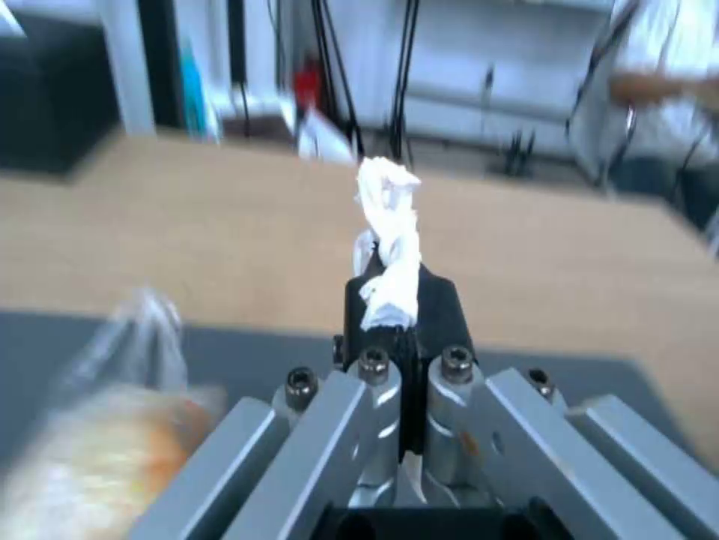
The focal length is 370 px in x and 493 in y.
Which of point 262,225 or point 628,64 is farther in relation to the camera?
point 628,64

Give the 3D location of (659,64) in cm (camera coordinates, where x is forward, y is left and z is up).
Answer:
(141.4, -117.1, 58.3)

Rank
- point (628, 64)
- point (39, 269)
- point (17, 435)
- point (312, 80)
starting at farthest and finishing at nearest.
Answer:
point (312, 80)
point (628, 64)
point (39, 269)
point (17, 435)

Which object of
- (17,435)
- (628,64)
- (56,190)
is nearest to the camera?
(17,435)

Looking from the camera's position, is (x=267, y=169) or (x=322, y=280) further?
(x=267, y=169)

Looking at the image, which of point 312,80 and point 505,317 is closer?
point 505,317

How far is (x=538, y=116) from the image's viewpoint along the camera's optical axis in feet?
9.172

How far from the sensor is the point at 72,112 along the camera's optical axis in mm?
365

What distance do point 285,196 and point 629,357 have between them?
358 millimetres

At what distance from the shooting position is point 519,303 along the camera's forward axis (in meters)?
0.352

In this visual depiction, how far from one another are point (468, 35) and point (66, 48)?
2642 millimetres

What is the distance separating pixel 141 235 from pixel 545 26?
292.0cm

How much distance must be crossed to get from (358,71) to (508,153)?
1306 millimetres

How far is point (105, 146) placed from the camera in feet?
1.350

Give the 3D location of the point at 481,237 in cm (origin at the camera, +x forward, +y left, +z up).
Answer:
(41.5, -14.0, 2.3)

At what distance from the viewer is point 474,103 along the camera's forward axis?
2756mm

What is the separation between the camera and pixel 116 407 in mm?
169

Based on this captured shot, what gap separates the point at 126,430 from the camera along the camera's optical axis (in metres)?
0.148

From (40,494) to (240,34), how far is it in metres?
1.120

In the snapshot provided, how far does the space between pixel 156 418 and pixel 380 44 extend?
2715 mm

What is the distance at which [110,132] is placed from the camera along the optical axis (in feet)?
1.415

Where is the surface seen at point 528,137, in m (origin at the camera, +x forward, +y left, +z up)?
(2.865, -1.332, 0.749)

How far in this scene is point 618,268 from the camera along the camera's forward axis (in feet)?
1.407
